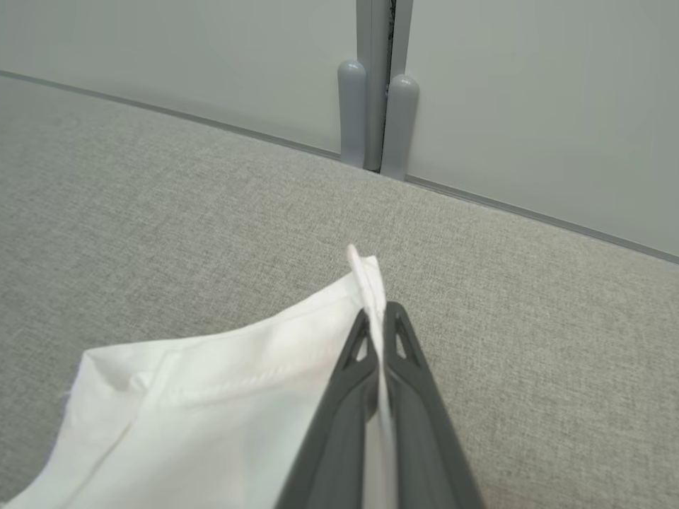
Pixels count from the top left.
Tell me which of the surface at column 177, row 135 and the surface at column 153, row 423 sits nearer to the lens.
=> The surface at column 153, row 423.
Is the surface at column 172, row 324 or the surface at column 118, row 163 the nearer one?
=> The surface at column 172, row 324.
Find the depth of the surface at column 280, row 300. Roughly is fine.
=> Approx. 0.15 metres.
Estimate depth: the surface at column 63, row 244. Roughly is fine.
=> Approx. 0.18 metres.
